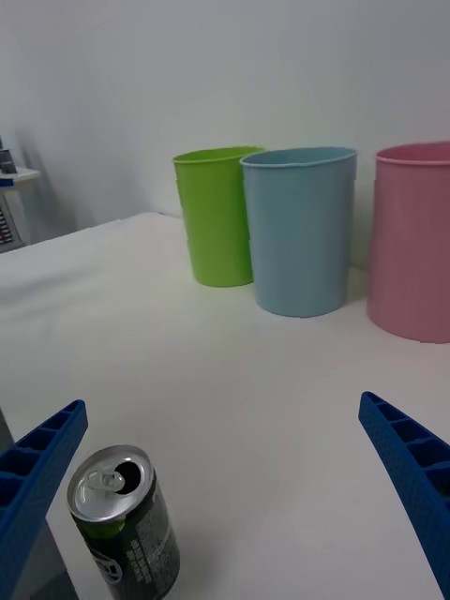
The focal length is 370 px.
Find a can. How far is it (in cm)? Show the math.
Position in the image: (124, 533)
Endpoints: (83, 539), (167, 513)
Size in the image = sqrt((167 - 83)**2 + (539 - 513)**2) = 88 px
Actual size ~ 5.1 cm
Distance = focal length * actual size / size in the image = 370 * 5.1 / 88 = 21.4 cm
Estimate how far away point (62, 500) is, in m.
0.32
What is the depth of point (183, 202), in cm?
63.2
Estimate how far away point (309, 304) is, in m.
0.54
